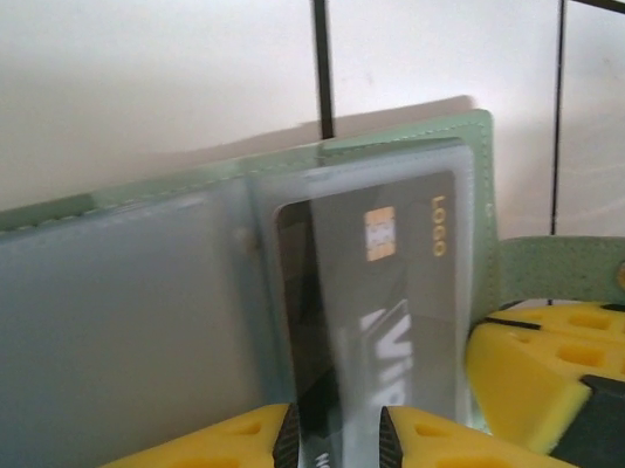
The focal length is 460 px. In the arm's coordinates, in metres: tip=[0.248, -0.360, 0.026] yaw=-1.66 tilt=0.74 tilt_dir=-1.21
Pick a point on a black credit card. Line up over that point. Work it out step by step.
Black credit card: pixel (393, 290)
Going straight down, the gripper lands at: (316, 411)
Offset right in the image ≈ 0.023 m
Offset up in the image ≈ 0.023 m
Image right, in the arm's axes = (cos(yaw), sin(yaw)) = (cos(-1.66), sin(-1.66)) = (-0.089, -0.996)
Image up, in the arm's axes = (-sin(yaw), cos(yaw)) = (0.996, -0.089)
Move = offset right × image right + offset up × image up = 0.023 × (-0.089, -0.996) + 0.023 × (0.996, -0.089) = (0.021, -0.025) m
Target = tip + move = (0.248, -0.360) + (0.021, -0.025) = (0.269, -0.385) m
Distance to move = √(0.021² + (-0.025)²) = 0.033 m
Lined up before moving (within 0.02 m)? 0.033 ≥ 0.02, so no
